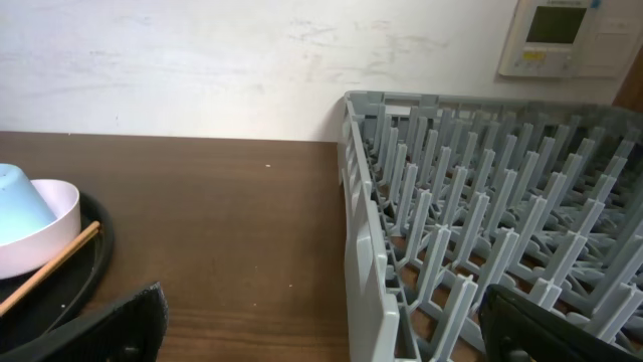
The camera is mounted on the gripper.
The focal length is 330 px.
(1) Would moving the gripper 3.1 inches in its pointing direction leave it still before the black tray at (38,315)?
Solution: yes
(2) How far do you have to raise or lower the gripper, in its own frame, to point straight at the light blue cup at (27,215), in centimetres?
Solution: The gripper should go 8.7 centimetres down.
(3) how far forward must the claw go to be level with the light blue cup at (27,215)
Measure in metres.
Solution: Still 0.190 metres.
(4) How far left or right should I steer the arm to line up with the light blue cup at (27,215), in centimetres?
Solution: I'd say 27.6 centimetres to the left.
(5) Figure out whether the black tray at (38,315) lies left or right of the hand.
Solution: For the black tray at (38,315), it's left.
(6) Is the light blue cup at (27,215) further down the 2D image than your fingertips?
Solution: No.
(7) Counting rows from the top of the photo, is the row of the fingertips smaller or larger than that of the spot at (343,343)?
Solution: The row number is smaller for the fingertips.
